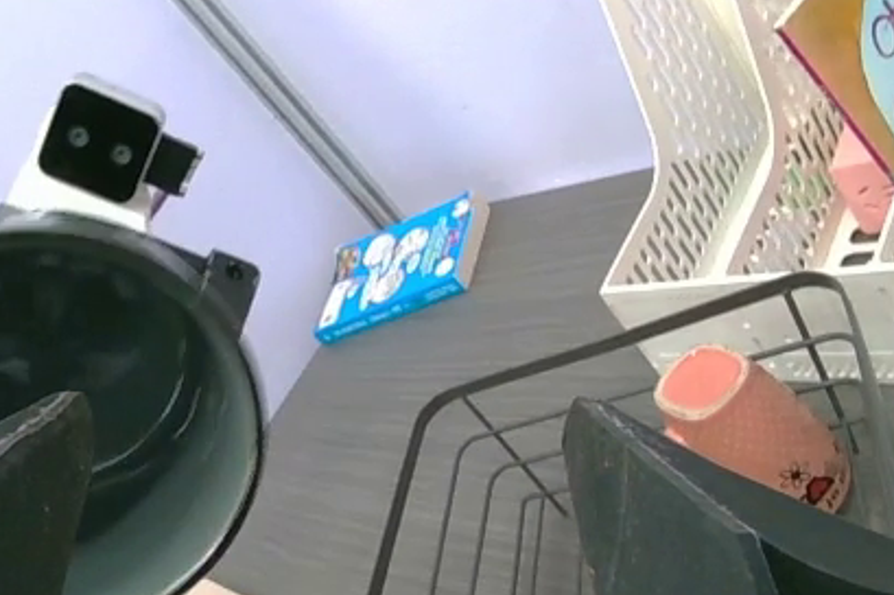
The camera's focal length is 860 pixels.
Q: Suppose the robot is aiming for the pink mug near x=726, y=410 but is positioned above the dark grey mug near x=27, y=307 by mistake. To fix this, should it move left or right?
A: right
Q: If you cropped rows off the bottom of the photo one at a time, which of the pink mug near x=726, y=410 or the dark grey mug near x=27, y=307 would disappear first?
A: the pink mug
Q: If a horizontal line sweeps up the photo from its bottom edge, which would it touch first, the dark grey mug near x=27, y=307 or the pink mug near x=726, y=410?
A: the pink mug
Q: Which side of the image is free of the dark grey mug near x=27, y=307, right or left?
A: right
